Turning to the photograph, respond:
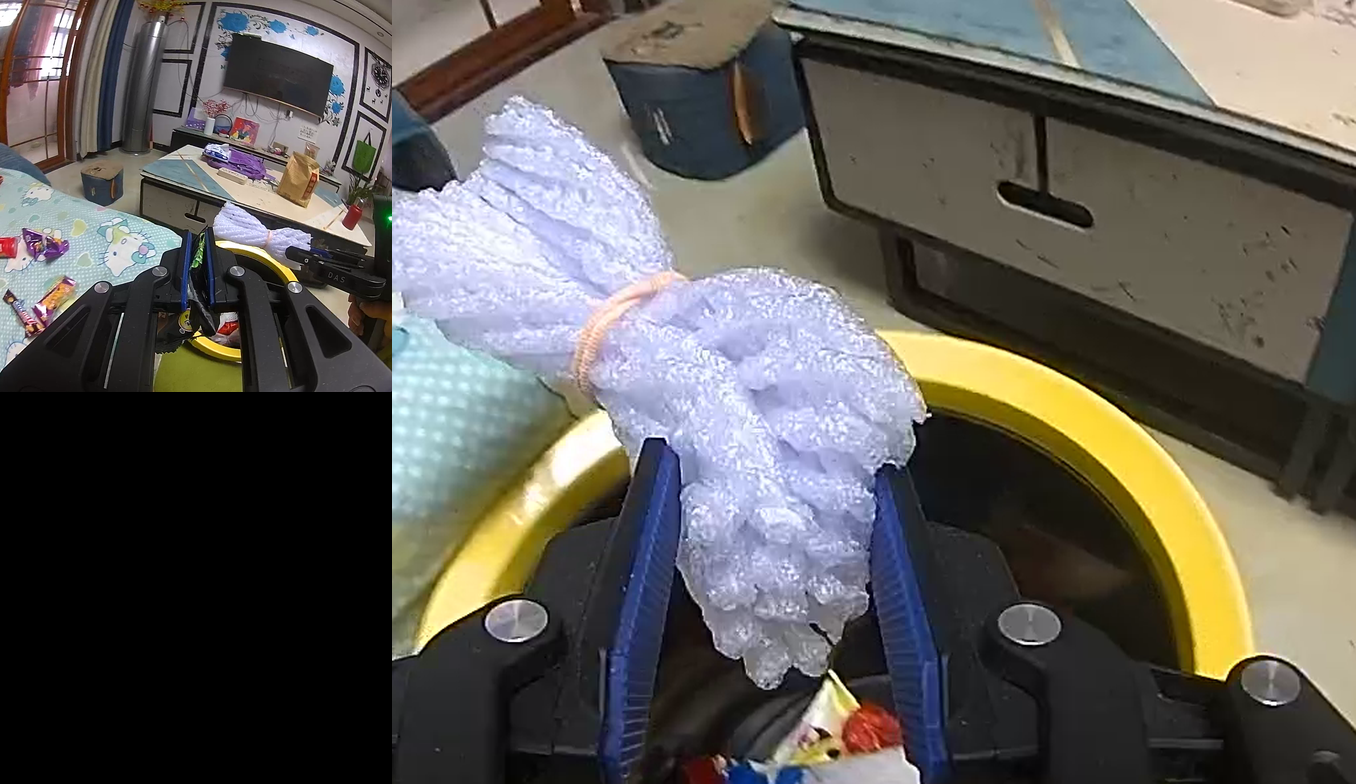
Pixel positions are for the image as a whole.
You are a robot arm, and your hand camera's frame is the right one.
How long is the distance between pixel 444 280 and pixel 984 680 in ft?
0.455

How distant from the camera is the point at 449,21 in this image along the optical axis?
1.800 metres

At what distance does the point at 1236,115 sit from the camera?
0.547 meters

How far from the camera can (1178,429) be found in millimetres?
870

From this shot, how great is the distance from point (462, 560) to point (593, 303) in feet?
0.581

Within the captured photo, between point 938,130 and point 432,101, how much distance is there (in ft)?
5.441

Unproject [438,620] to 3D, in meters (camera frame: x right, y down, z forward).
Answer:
(-0.151, 0.088, 0.254)

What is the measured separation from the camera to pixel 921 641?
8.4cm

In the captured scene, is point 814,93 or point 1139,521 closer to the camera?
point 1139,521

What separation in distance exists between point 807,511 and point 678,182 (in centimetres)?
135.4

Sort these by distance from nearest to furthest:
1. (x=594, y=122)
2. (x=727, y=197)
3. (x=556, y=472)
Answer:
(x=556, y=472) → (x=727, y=197) → (x=594, y=122)

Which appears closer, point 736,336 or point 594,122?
point 736,336

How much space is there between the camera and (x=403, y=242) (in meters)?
0.164

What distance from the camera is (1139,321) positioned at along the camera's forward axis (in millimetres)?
783

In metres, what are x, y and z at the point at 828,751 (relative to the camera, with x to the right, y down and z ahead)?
(-0.021, 0.209, 0.440)

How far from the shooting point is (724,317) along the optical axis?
0.416ft

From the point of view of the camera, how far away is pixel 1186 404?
2.840 feet

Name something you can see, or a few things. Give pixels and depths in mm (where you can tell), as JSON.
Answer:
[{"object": "orange band", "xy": [608, 311]}, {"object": "round yellow-rimmed trash bin", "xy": [1202, 535], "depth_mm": 244}]
